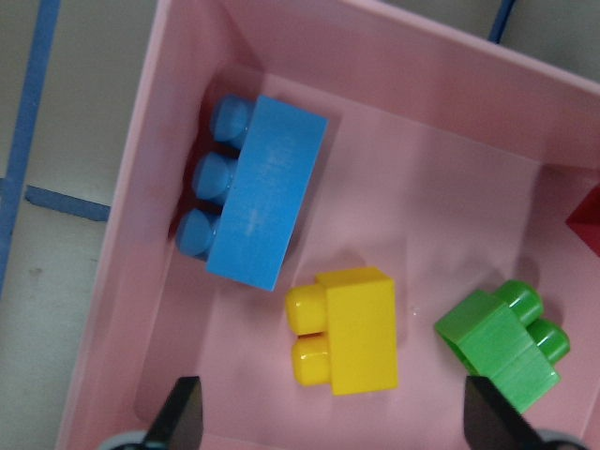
the spot at 412,228 further from lens than the spot at 112,382
A: No
B: Yes
B

What distance separates the spot at 577,207 from the spot at 130,217?
A: 42.2 cm
B: 26.8 cm
B

Tell me the distance from the viewpoint to the spot at 529,361.
A: 89.8 cm
B: 47.7 cm
C: 25.3 cm
D: 169.2 cm
C

Judging from the image, how far is the spot at 412,228 from the spot at 358,206?
A: 5.2 cm
B: 3.7 cm
C: 7.4 cm
B

Out of the spot at 358,206 and the spot at 130,217, which is closer in?
A: the spot at 130,217
B: the spot at 358,206
A

What depth does the camera see the spot at 577,207 at?
A: 57.2 cm
B: 27.9 cm
B

